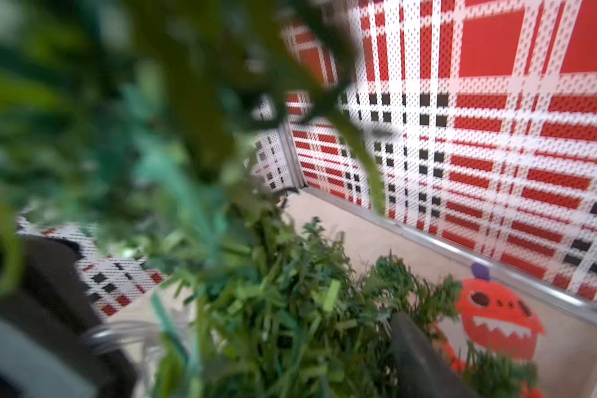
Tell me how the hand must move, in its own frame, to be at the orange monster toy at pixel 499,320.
8.4 inches right, 6.2 inches down, 5.2 inches forward.
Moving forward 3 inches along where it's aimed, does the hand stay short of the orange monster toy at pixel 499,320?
Yes.
